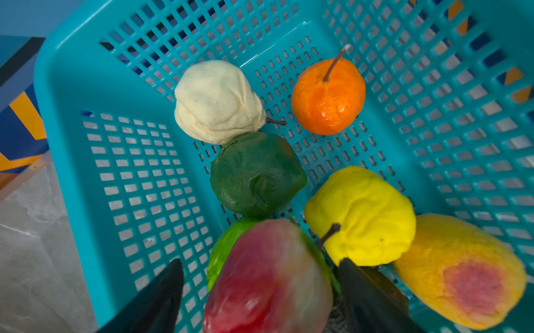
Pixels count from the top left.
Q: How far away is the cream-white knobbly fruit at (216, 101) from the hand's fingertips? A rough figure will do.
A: About 12 centimetres from the cream-white knobbly fruit at (216, 101).
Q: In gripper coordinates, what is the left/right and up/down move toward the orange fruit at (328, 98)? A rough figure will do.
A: The sideways and vertical offset from the gripper's axis to the orange fruit at (328, 98) is 5 centimetres to the right and 7 centimetres up.
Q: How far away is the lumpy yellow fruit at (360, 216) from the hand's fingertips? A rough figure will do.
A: About 7 centimetres from the lumpy yellow fruit at (360, 216).
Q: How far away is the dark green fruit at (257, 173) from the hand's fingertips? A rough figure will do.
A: About 6 centimetres from the dark green fruit at (257, 173).
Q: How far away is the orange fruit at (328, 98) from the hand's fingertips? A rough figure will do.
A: About 12 centimetres from the orange fruit at (328, 98).
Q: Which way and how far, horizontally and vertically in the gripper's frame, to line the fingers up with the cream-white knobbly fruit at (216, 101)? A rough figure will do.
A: To center the cream-white knobbly fruit at (216, 101) on the tool axis, the gripper moves 4 centimetres to the left and 6 centimetres up.
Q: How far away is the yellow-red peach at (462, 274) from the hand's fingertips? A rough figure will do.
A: About 12 centimetres from the yellow-red peach at (462, 274).
